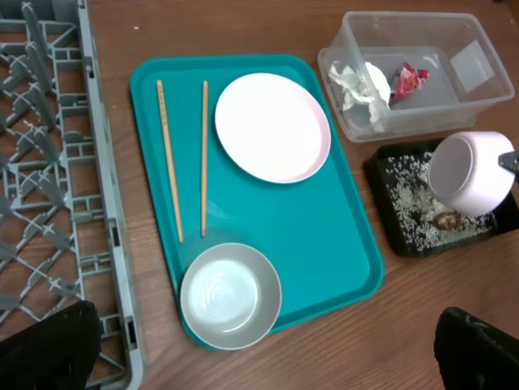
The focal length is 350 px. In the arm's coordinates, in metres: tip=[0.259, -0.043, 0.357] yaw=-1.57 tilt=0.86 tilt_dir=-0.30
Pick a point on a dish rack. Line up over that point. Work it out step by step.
Dish rack: at (24, 255)
Going straight down, the gripper lands at: (167, 324)
Gap right in the picture: about -0.163 m
Gap up in the picture: about 0.070 m
Picture right, in the arm's axes = (cos(yaw), sin(yaw)) = (cos(-1.57), sin(-1.57)) = (0.001, -1.000)
Picture up, in the arm's axes = (-sin(yaw), cos(yaw)) = (1.000, 0.001)
Move = gap right * picture right + gap up * picture up = -0.163 * (0.001, -1.000) + 0.070 * (1.000, 0.001) = (0.070, 0.163) m
Target = tip + move = (0.259, -0.043) + (0.070, 0.163) = (0.329, 0.120) m
Distance to move = sqrt(0.070^2 + 0.163^2) = 0.177 m
Lined up already (within 0.02 m)? 0.177 >= 0.02, so no
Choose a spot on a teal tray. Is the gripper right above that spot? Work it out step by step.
Teal tray: at (301, 221)
Going straight down, the gripper lands at: (167, 324)
Gap right in the picture: about 0.176 m
Gap up in the picture: about 0.146 m
Picture right, in the arm's axes = (cos(yaw), sin(yaw)) = (cos(-1.57), sin(-1.57)) = (0.001, -1.000)
Picture up, in the arm's axes = (-sin(yaw), cos(yaw)) = (1.000, 0.001)
Move = gap right * picture right + gap up * picture up = 0.176 * (0.001, -1.000) + 0.146 * (1.000, 0.001) = (0.146, -0.176) m
Target = tip + move = (0.259, -0.043) + (0.146, -0.176) = (0.405, -0.219) m
Distance to move = sqrt(0.146^2 + (-0.176)^2) = 0.229 m
Lined up (within 0.02 m)? 0.229 >= 0.02, so no
